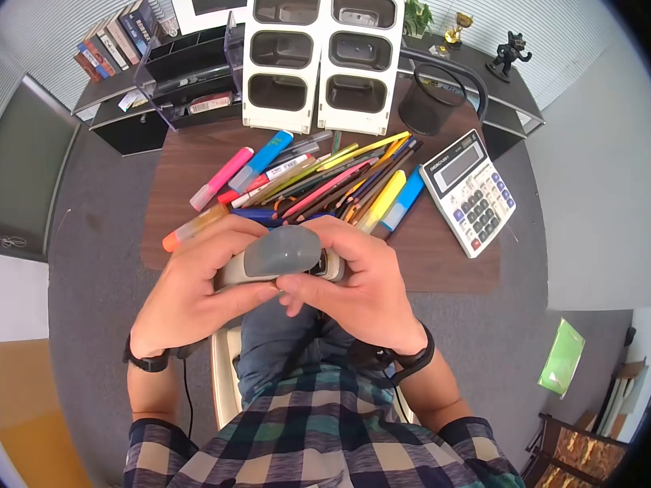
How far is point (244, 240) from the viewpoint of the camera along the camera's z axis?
7.61 inches

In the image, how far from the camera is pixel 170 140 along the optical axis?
0.34 metres

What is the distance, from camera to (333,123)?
338 millimetres

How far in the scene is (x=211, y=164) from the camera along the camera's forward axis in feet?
1.14

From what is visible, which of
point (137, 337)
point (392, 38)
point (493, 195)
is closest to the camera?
point (137, 337)

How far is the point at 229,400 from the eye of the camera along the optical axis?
0.54 metres

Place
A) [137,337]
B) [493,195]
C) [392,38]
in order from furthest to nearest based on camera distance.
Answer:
[493,195]
[392,38]
[137,337]

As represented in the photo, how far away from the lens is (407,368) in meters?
0.23

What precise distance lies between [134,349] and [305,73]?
14.91 inches

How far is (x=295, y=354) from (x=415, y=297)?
0.80 meters

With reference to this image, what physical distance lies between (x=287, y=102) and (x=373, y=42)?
190 millimetres

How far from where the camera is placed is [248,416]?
283 millimetres

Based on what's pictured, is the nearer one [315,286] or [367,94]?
[315,286]

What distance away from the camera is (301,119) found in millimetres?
327

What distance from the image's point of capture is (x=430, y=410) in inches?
10.95

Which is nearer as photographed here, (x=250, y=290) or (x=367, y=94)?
(x=250, y=290)

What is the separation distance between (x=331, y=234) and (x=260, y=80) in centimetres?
34.8

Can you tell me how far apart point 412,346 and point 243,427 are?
0.25 meters

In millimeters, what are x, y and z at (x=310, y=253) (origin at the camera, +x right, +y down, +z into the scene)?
(-10, 7, 167)

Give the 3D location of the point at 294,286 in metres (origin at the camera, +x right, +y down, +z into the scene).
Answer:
(-0.023, 0.031, 0.184)

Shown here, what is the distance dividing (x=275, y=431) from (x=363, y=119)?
1.454 feet

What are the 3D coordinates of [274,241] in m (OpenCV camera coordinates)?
(-0.034, -0.002, 0.168)
